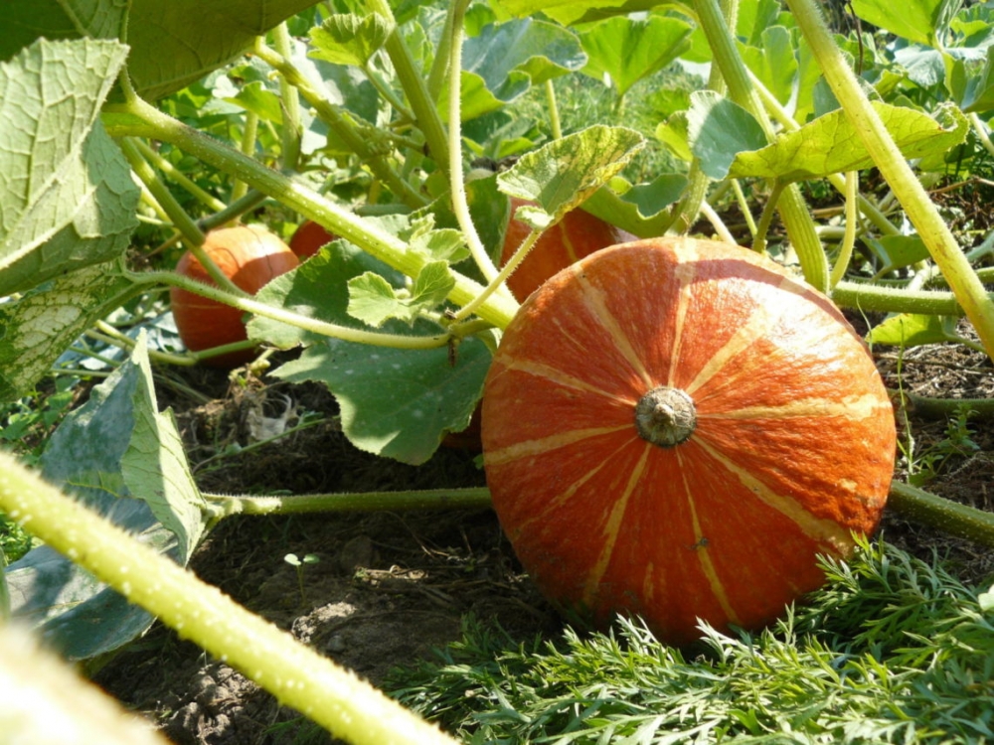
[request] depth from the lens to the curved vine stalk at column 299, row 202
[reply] 34.6 in
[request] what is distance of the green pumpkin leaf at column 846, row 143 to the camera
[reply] 32.8 in
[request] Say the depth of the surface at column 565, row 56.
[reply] 47.1 in
